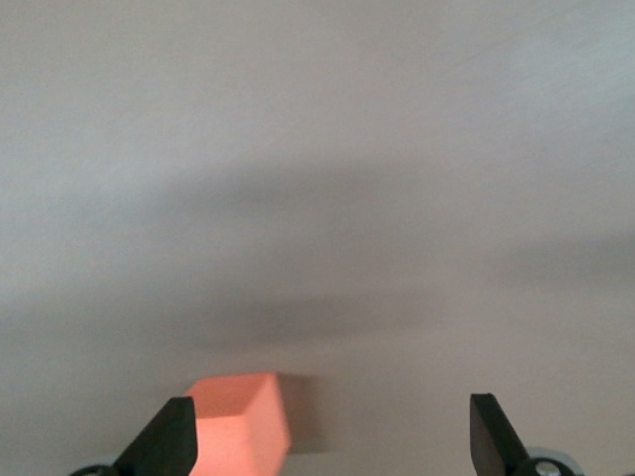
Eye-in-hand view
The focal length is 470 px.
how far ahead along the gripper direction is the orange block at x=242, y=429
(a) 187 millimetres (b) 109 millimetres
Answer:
(b)
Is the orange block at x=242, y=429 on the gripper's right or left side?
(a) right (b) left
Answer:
(b)
